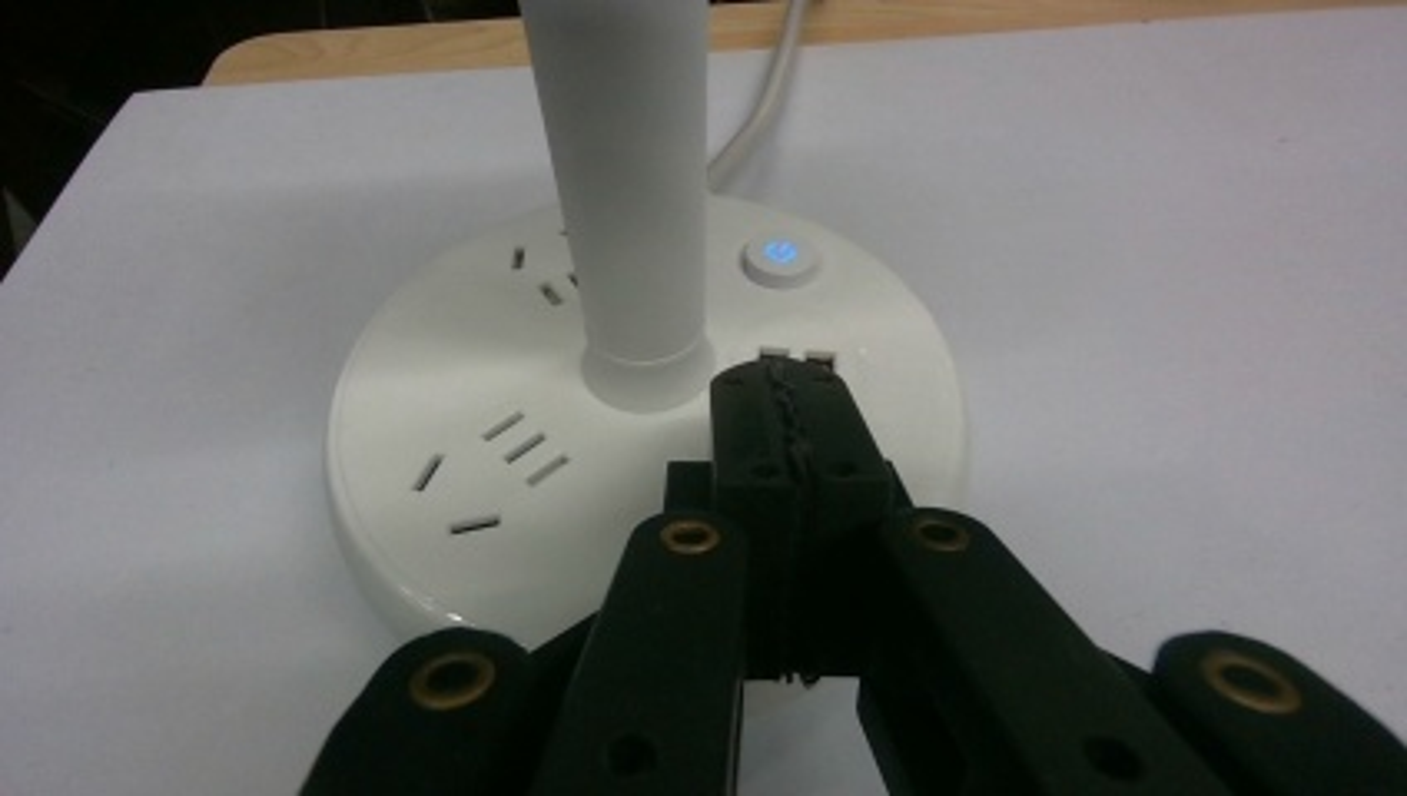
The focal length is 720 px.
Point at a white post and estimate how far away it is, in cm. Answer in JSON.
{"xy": [618, 48], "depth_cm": 8.1}
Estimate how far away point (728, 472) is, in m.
0.080
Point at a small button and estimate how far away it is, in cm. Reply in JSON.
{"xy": [778, 257], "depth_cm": 14.8}
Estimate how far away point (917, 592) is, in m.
0.066
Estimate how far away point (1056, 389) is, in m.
0.167
